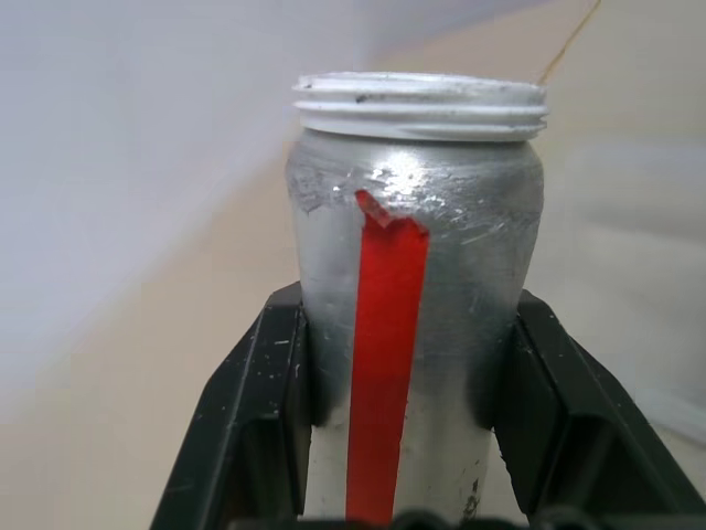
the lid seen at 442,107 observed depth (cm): 6
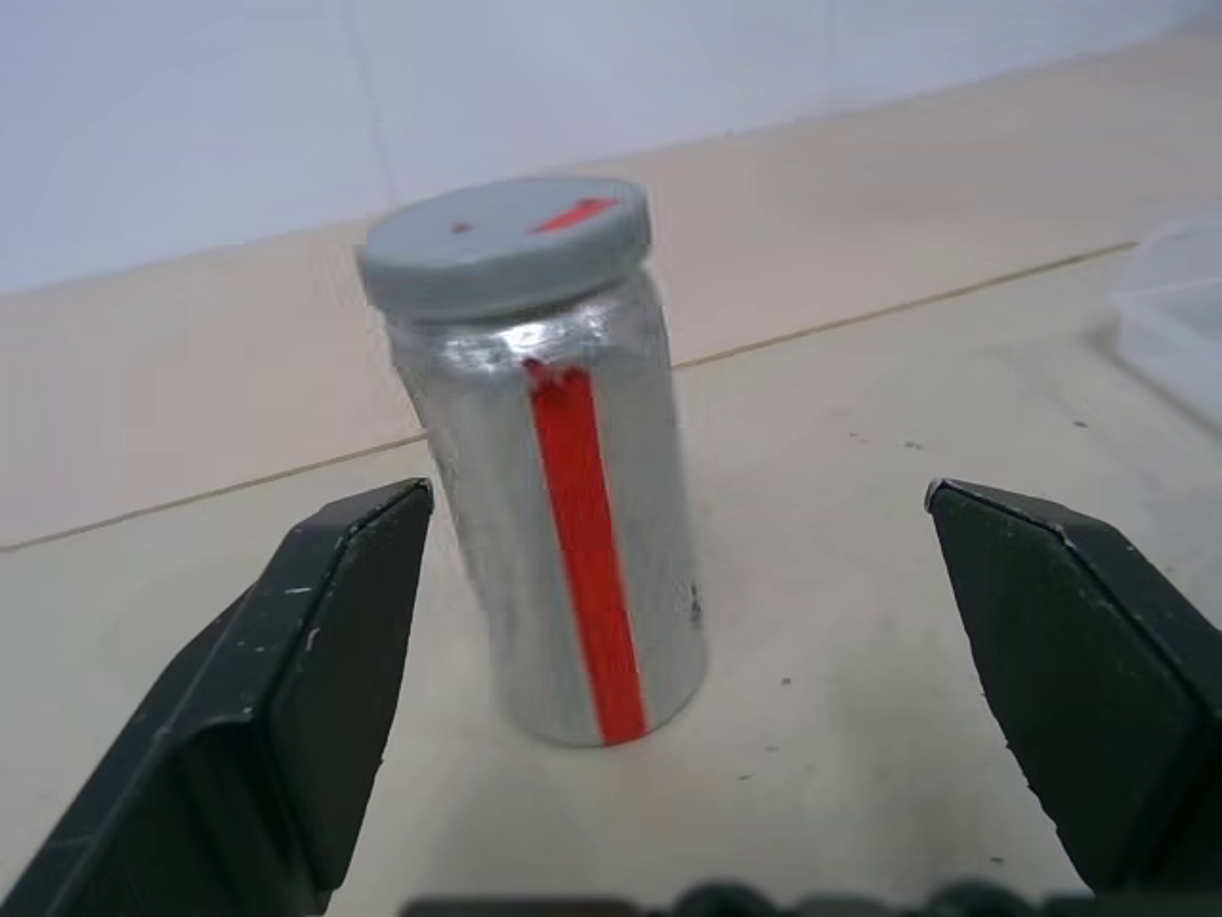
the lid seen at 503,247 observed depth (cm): 11
